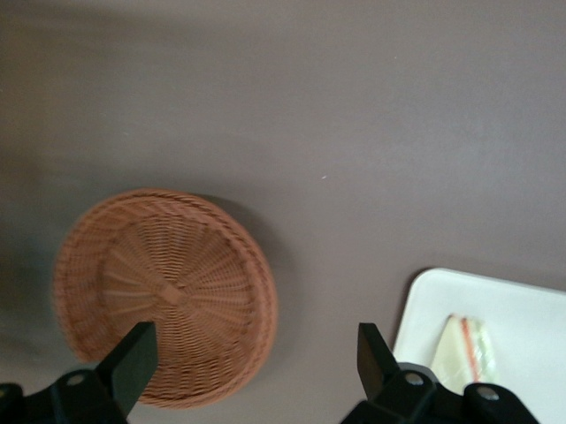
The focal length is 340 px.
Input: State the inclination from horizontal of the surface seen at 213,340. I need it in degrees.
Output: ~3°.
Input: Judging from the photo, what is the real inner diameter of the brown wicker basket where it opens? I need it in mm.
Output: ~270 millimetres.
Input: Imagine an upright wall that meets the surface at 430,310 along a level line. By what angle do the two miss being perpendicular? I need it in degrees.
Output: ~1°.
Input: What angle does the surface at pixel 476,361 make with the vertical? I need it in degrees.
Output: ~85°.
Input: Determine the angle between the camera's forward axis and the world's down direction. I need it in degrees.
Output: ~11°.
